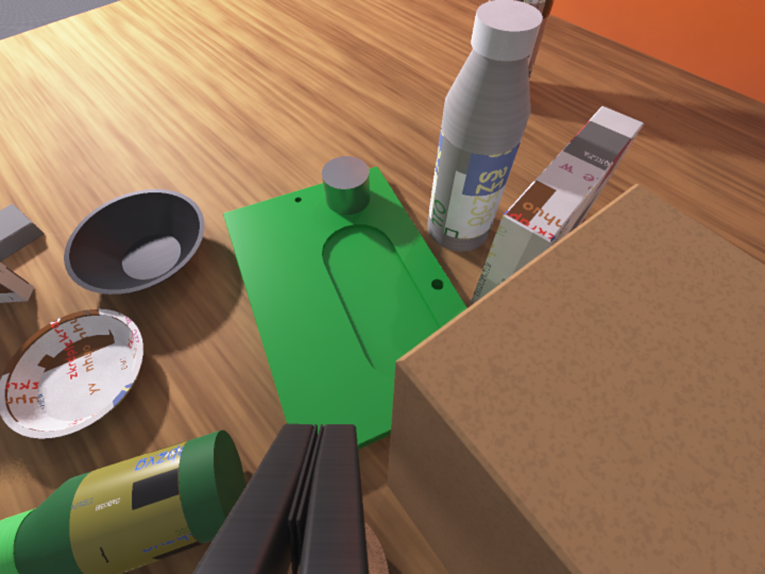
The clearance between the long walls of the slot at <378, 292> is 0.051 meters.
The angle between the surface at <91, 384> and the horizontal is 0 deg.
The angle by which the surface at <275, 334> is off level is 0 deg.
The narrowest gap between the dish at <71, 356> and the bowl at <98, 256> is 0.010 meters.
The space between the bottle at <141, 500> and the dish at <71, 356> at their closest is 0.030 meters.
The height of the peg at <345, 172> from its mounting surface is 0.026 meters.
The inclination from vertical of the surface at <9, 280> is 0 deg.
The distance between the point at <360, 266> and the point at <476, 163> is 0.103 meters.
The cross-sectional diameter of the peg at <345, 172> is 0.034 meters.
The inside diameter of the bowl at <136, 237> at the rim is 0.085 meters.
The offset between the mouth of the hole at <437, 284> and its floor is 0.008 meters.
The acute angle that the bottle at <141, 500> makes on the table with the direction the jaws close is 18 deg.
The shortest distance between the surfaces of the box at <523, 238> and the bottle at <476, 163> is 0.021 meters.
